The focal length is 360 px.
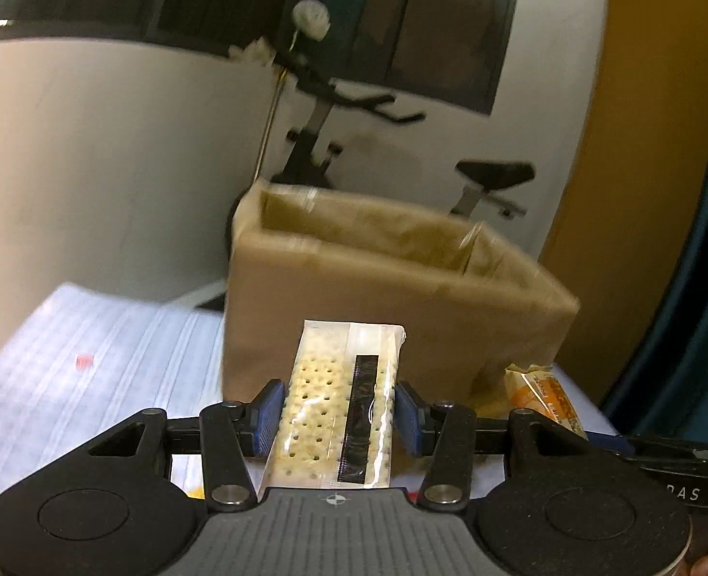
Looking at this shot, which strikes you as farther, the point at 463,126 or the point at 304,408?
the point at 463,126

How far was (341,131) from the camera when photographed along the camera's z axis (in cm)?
140.9

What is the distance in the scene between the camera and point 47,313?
391 millimetres

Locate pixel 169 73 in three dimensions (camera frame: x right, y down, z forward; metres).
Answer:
(-0.595, -0.717, 0.934)

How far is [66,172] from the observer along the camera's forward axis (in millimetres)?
746

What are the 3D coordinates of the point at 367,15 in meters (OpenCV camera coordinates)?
(0.080, -1.287, 1.357)

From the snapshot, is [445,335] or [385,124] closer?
[445,335]

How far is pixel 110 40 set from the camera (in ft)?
2.215

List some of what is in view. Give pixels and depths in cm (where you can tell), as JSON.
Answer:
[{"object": "open brown cardboard box", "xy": [392, 283], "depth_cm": 23.5}, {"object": "snack bar", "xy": [544, 400]}, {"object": "exercise bike", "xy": [305, 153], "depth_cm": 119.4}]

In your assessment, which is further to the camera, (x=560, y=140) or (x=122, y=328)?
(x=560, y=140)

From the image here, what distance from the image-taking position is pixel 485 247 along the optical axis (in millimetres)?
427

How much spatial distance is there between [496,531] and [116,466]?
0.075 meters

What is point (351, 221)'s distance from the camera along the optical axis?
41.3cm

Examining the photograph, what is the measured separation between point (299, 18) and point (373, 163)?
0.801 m

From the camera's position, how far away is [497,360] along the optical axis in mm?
285

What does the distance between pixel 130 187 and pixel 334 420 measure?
3.873ft

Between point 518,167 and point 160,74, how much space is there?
44.18 inches

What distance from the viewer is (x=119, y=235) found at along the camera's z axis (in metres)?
1.012
